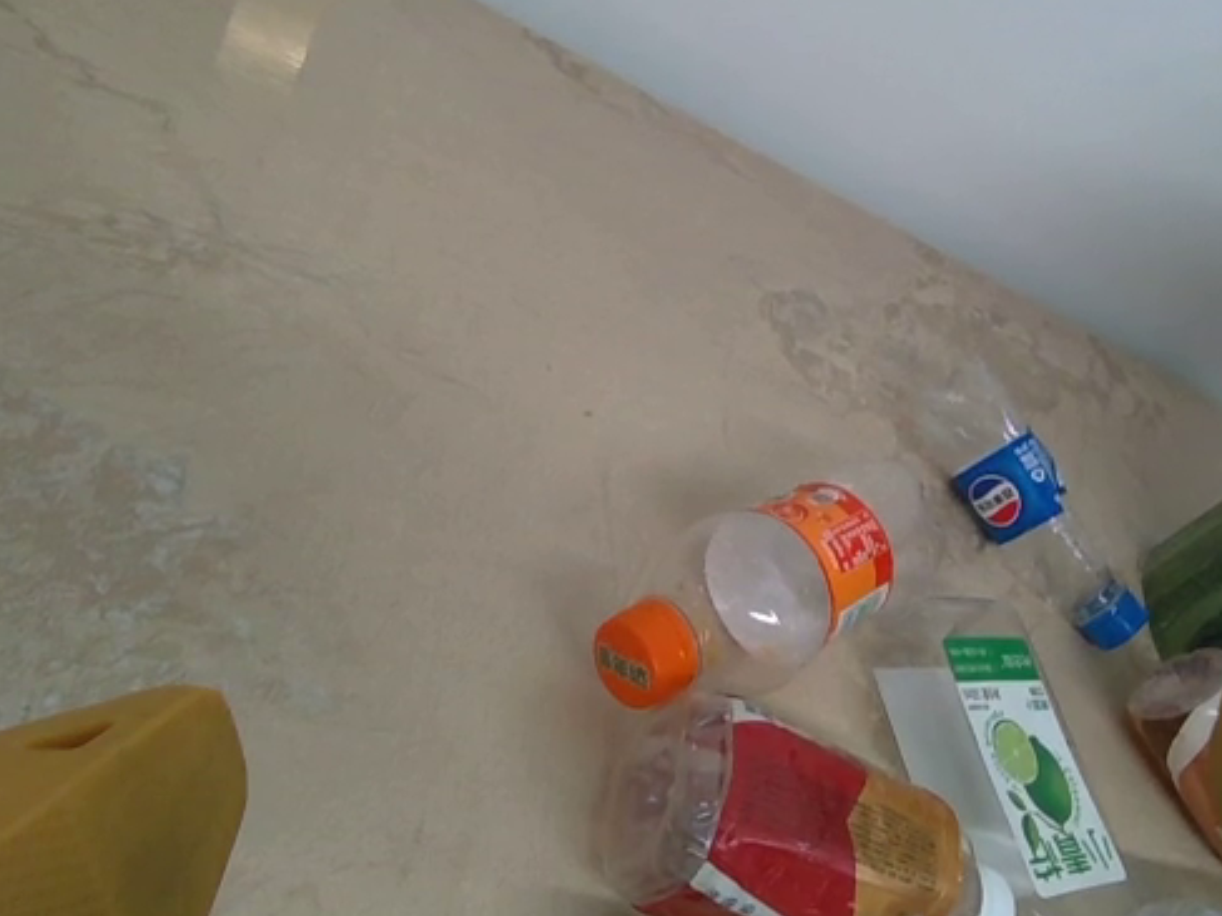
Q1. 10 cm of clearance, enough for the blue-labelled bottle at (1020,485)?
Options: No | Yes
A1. Yes

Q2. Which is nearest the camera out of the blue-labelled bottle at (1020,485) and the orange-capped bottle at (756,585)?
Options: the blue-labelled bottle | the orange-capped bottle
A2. the orange-capped bottle

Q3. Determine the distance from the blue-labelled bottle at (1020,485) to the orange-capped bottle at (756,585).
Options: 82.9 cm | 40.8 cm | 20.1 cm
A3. 20.1 cm

